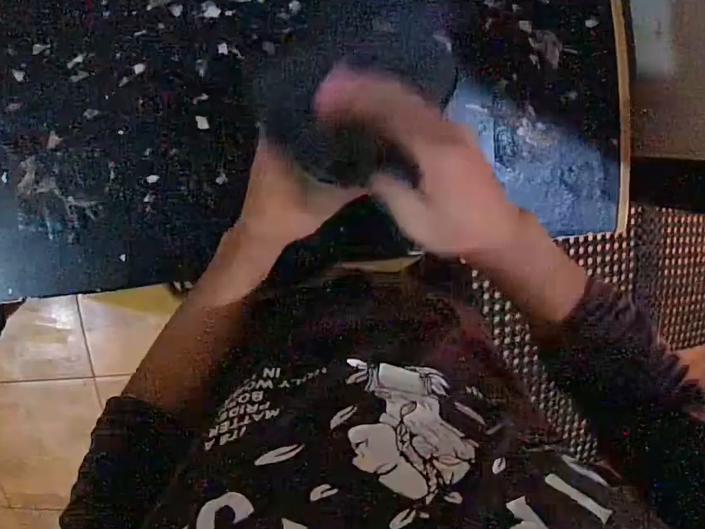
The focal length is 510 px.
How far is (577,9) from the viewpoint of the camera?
0.491 meters

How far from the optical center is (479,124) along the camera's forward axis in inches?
19.74

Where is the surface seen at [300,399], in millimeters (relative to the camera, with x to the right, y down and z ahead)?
(-30, 78, 286)

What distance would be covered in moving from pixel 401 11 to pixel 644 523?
49.0cm

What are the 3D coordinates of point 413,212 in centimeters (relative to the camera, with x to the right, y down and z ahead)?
(3.7, -3.2, 30.9)

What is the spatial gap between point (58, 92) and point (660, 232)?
1864mm

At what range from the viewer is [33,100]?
0.406 m

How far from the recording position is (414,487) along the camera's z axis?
22.1 centimetres

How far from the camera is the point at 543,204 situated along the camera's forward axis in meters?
0.542

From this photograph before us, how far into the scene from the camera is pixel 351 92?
31.0cm

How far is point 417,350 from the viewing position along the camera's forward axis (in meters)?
0.362

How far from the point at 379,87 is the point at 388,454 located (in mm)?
222

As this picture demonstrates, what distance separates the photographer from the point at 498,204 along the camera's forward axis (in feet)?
1.063

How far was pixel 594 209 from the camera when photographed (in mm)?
560

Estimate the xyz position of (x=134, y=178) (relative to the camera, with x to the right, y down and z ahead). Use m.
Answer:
(-0.207, -0.083, 0.448)

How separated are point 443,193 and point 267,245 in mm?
183
